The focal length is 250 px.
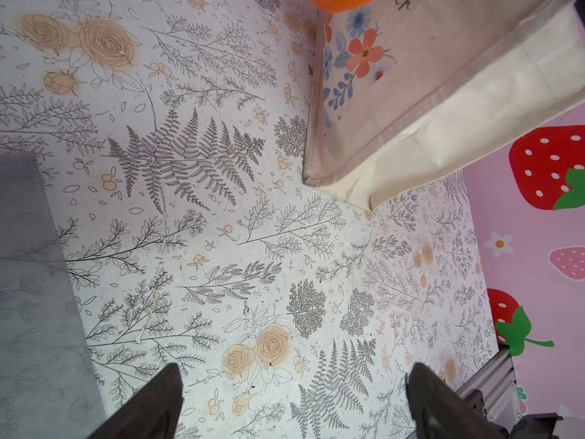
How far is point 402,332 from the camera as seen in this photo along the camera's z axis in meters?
0.388

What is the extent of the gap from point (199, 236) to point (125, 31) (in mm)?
196

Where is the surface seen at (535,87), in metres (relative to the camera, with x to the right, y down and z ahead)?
(0.213, -0.108, 0.219)

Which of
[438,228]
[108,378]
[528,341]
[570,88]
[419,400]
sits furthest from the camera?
[528,341]

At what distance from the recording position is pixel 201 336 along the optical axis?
23.5 cm

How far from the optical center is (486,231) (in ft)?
2.049

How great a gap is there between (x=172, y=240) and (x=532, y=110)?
0.349m

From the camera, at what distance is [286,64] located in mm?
358

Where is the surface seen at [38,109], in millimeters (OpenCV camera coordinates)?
(-197, -80, 206)

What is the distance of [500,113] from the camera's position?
0.240 metres

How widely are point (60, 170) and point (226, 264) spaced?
5.87 inches

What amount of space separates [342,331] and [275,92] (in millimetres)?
305

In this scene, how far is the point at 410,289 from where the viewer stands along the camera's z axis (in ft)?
1.374

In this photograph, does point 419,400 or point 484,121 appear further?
point 484,121

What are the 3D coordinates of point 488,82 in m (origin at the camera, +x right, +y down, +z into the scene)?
(0.169, -0.110, 0.217)

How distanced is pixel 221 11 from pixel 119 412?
37.8cm

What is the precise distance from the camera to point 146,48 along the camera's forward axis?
259 mm

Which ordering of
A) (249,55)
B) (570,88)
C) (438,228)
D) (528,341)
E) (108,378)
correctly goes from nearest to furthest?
(108,378), (570,88), (249,55), (438,228), (528,341)

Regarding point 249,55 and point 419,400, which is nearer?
point 419,400

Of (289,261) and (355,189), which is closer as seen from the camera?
(289,261)

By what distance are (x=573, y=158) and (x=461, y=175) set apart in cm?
19.4

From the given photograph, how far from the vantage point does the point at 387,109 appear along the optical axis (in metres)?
0.247

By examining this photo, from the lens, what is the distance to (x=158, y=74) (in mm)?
261
